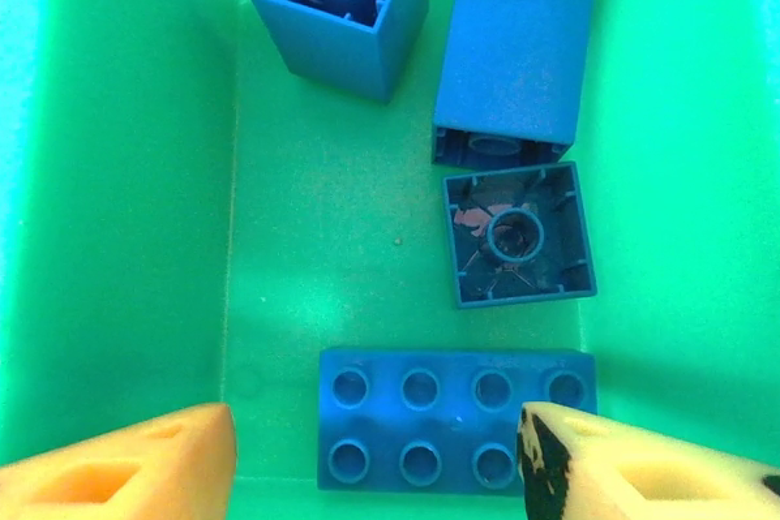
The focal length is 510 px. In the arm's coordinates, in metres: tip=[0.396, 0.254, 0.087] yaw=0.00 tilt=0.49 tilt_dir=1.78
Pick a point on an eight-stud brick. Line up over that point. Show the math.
Eight-stud brick: pixel (455, 437)
Where the gripper would land: (390, 374)
Offset right in the picture ≈ 0.017 m
Offset up in the picture ≈ -0.015 m
Picture right, in the arm's axes = (cos(yaw), sin(yaw)) = (cos(0.00), sin(0.00)) = (1.000, 0.000)
Picture up, in the arm's axes = (-sin(yaw), cos(yaw)) = (0.000, 1.000)
Move = offset right × picture right + offset up × picture up = 0.017 × (1.000, 0.000) + (-0.015) × (0.000, 1.000) = (0.017, -0.015) m
Goal = tip + move = (0.396, 0.254) + (0.017, -0.015) = (0.413, 0.239) m
Length of the move = √(0.017² + (-0.015)²) = 0.023 m
Lined up before moving (within 0.02 m)? 0.023 ≥ 0.02, so no
